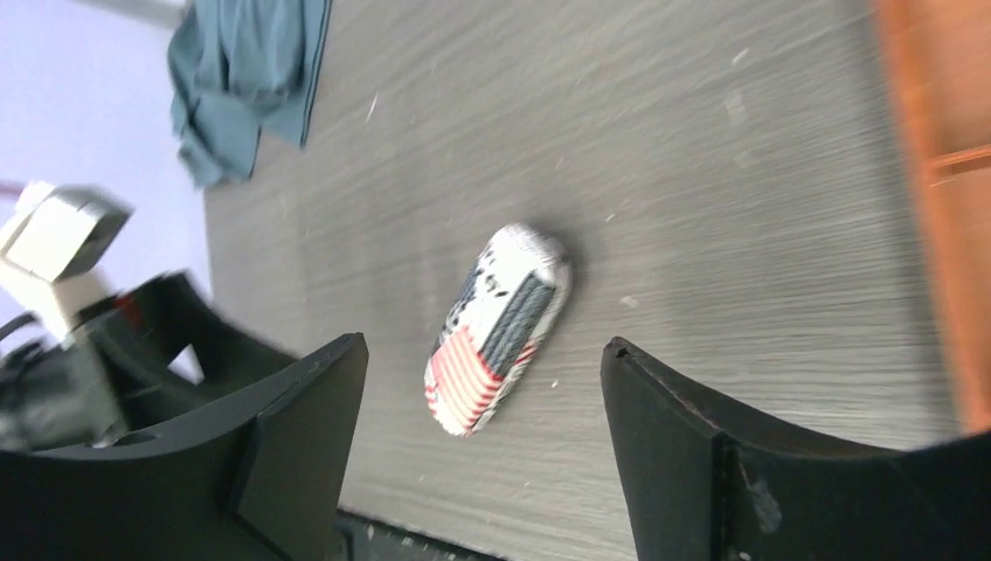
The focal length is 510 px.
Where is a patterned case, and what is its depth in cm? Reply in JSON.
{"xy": [514, 291], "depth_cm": 29.9}
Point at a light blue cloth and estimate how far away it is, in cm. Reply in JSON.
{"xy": [245, 47], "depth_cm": 55.4}
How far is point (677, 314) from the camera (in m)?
0.274
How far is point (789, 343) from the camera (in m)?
0.238
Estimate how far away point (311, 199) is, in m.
0.528
